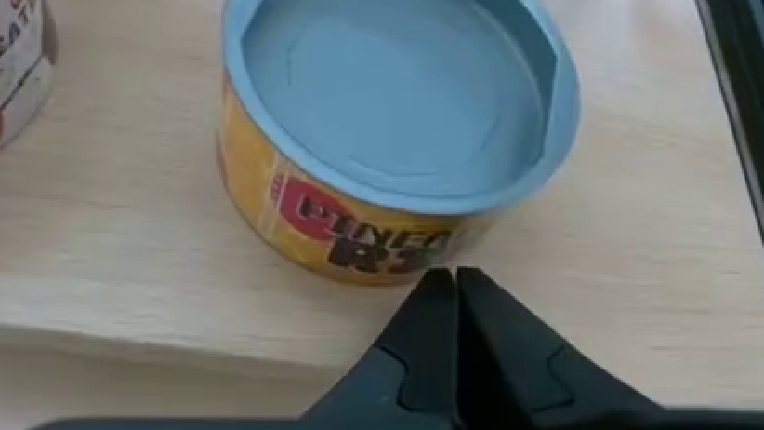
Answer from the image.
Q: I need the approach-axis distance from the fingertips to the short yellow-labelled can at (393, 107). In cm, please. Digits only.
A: 1
